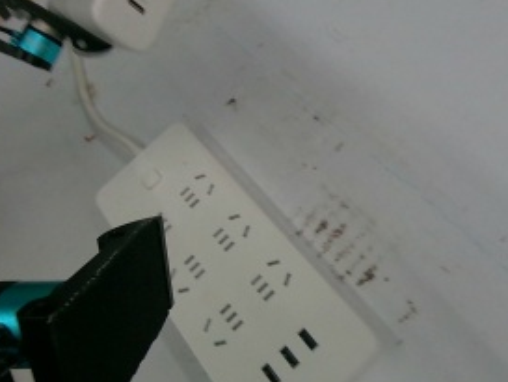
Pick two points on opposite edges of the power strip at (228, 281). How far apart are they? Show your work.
True size ≈ 8.8 cm
Edges: (173, 323), (288, 237)
Size in the image = sqrt((288 - 173)^2 + (323 - 237)^2) = 144 px
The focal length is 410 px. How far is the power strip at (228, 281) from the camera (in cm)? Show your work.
Distance = focal length * true size / size in the image = 410 * 8.8 / 144 = 25.1 cm
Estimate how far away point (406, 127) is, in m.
0.28
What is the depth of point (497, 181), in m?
0.25
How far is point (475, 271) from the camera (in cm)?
23.9
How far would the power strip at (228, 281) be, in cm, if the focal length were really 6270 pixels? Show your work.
Distance = focal length * true size / size in the image = 6270 * 8.8 / 144 = 383.2 cm
